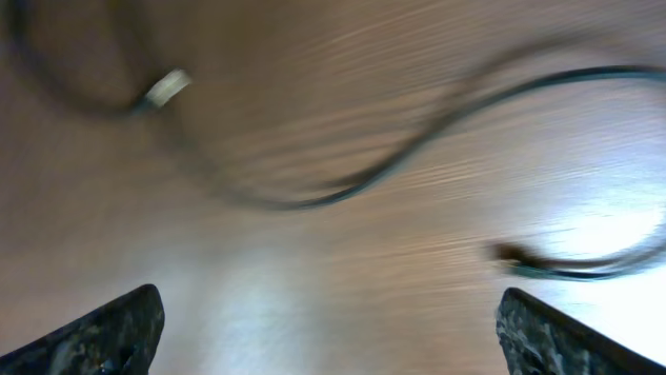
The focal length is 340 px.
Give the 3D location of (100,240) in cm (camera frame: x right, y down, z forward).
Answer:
(-20.5, 4.7, 29.6)

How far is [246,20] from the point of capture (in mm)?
203

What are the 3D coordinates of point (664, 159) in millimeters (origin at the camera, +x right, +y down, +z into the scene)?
(169, -14, 175)

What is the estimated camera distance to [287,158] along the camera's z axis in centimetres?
22.6

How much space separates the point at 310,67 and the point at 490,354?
22.6 cm

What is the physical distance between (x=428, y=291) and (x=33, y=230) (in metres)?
0.357

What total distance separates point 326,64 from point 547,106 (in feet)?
0.401

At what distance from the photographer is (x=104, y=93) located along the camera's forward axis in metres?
0.245

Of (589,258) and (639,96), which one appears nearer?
(639,96)

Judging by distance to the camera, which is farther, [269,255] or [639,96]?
[269,255]

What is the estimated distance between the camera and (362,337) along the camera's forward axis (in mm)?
259

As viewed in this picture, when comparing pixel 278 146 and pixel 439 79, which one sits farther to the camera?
pixel 278 146

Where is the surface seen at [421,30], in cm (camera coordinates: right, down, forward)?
(4.7, -8.4, 18.2)

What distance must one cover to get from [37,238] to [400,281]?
1.101 ft

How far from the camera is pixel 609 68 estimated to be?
0.168 meters

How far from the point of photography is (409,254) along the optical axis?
22.7cm

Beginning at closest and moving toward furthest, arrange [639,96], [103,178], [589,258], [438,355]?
[639,96] → [589,258] → [438,355] → [103,178]

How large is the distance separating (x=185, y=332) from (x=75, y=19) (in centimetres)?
26.3

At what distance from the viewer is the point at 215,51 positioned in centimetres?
21.4

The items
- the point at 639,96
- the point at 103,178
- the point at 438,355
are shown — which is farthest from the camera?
the point at 103,178

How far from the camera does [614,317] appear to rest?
207 mm

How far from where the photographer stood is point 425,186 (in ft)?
0.687

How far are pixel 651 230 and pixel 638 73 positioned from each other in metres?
0.085
